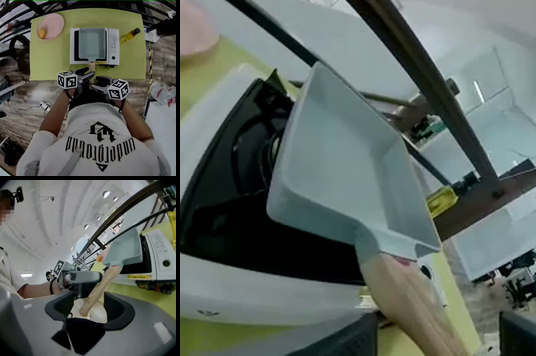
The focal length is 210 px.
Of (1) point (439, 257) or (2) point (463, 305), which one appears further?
(1) point (439, 257)

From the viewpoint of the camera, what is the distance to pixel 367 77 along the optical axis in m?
1.961

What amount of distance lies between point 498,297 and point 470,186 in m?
4.387

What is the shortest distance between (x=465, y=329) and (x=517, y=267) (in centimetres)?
414.9

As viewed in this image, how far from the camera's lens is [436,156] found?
3.835m

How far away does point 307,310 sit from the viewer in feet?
0.430

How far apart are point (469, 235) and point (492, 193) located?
222.2 cm

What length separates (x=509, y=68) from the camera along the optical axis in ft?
9.003

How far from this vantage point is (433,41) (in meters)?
2.861

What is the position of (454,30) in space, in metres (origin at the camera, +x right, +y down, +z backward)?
(1.228, -2.284, -2.655)

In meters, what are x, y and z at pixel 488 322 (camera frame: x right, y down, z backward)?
(1.845, 2.201, -2.211)

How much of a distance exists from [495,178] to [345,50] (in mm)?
1605

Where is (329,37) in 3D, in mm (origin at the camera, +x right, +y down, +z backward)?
(-297, -1141, -1673)

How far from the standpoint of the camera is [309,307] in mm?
132

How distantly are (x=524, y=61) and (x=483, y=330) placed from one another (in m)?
4.357

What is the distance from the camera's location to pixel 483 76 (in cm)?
302.2

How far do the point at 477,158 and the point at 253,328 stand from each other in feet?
3.021

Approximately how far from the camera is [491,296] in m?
2.876

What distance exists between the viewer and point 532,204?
233.0cm
